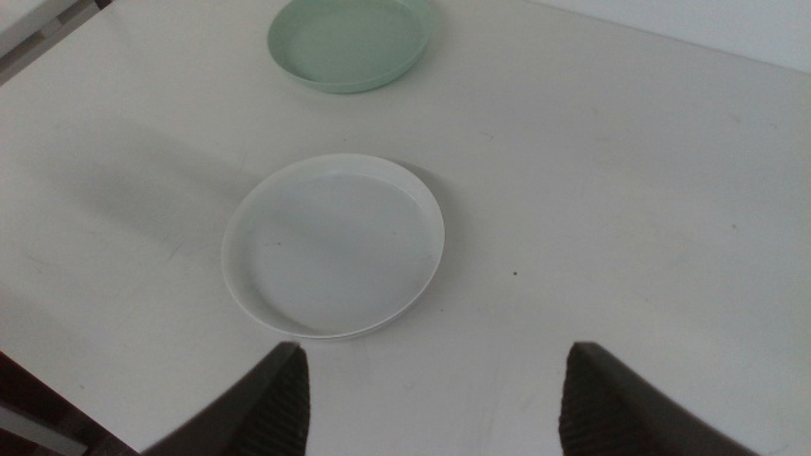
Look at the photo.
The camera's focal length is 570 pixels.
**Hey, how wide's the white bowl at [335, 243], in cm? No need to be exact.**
19cm

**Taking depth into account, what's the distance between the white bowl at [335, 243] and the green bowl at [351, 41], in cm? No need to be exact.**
27cm

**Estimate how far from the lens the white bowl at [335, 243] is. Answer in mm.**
492mm

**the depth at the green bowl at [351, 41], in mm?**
645mm

